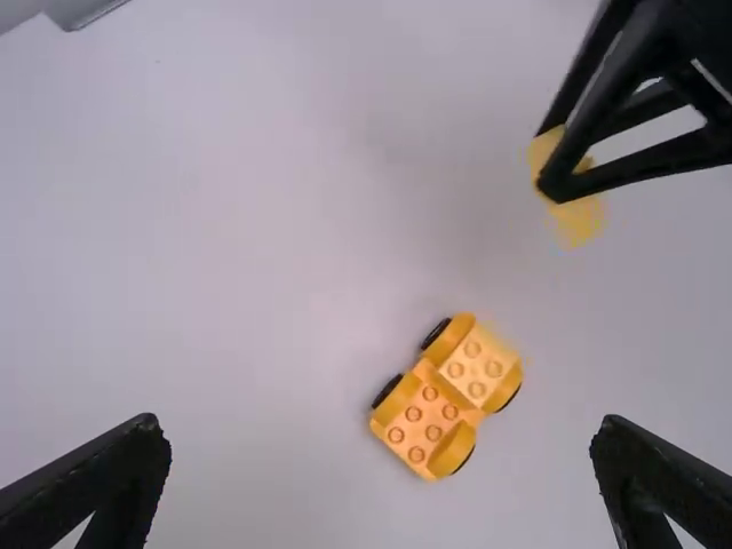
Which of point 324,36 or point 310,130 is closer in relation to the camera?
point 310,130

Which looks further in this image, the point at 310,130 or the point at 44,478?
the point at 310,130

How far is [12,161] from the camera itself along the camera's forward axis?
0.990ft

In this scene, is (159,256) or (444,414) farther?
(159,256)

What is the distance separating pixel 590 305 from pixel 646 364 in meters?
0.055

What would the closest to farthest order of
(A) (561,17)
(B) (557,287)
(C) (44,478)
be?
(C) (44,478)
(B) (557,287)
(A) (561,17)

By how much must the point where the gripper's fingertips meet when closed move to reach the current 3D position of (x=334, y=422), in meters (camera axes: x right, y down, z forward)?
(-0.026, 0.055, 0.181)

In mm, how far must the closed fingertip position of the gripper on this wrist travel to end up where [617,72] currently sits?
135

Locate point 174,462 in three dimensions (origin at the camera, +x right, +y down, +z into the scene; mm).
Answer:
(-118, 108, 259)

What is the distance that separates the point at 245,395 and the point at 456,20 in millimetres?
351

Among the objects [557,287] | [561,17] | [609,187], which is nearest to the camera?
[609,187]

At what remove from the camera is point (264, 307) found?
292 mm

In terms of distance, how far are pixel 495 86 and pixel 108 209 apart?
0.310 m

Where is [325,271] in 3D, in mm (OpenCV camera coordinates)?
(-34, -5, 304)

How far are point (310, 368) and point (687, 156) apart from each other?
0.222 m

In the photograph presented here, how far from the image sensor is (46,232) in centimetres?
29.0

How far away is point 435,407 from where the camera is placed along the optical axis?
270mm

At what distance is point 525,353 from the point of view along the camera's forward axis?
30.4cm

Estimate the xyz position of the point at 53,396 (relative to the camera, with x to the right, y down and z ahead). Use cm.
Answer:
(-19.1, 7.0, 26.2)

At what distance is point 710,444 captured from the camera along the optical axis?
0.301 meters

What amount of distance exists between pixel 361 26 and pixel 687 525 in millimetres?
397

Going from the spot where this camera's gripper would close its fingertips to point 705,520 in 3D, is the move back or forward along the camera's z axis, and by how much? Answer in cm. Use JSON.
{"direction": "back", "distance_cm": 3.1}

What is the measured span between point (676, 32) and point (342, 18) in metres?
0.309

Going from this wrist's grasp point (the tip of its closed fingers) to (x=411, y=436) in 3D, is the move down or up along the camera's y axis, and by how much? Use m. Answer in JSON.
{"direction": "down", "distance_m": 0.058}

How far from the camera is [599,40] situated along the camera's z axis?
17.7 centimetres

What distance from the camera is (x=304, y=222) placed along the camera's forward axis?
31.3 cm

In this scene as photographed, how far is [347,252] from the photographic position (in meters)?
0.310
